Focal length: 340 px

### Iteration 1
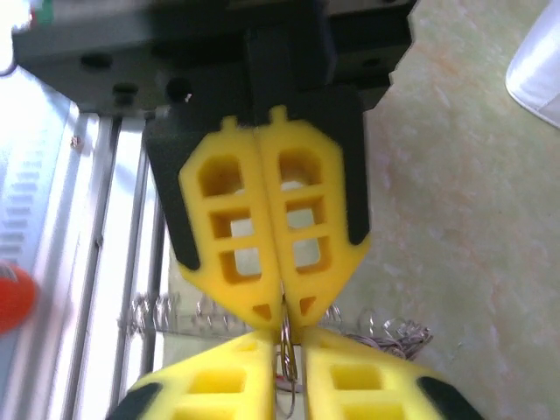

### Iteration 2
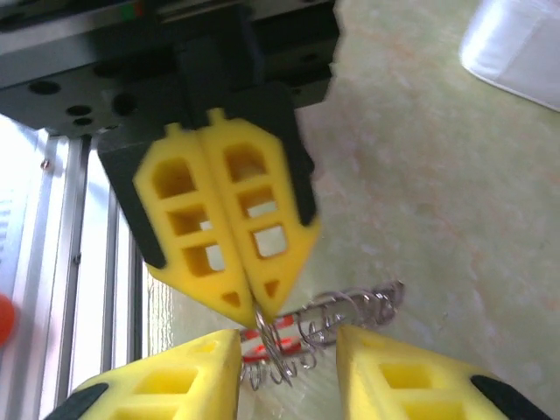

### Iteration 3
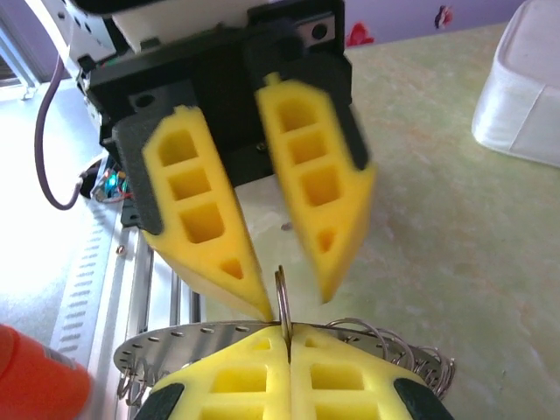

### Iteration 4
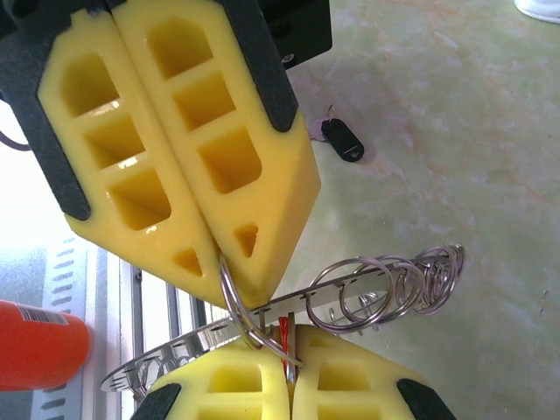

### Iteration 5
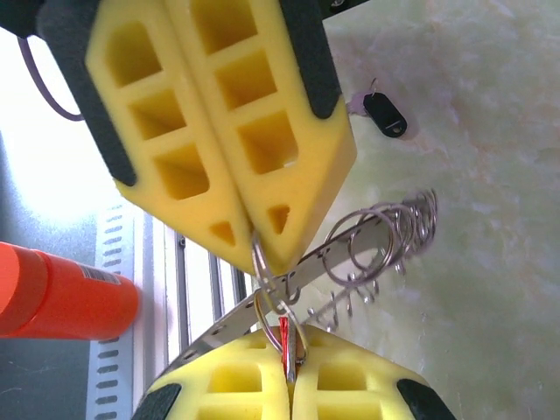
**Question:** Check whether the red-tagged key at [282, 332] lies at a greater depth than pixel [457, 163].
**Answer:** no

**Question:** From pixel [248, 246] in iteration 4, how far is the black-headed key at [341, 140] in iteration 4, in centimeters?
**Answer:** roughly 24.5 cm

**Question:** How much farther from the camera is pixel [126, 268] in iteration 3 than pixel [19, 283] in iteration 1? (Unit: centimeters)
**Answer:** 11.7 cm

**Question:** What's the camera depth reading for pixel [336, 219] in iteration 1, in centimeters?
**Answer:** roughly 8.6 cm

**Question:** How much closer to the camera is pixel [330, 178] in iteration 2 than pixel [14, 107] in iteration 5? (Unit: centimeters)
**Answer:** 10.9 cm

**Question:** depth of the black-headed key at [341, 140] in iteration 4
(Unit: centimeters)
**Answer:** roughly 29.6 cm

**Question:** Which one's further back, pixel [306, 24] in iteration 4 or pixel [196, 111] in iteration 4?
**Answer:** pixel [306, 24] in iteration 4

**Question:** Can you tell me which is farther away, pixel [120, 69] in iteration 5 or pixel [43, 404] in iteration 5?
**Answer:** pixel [43, 404] in iteration 5

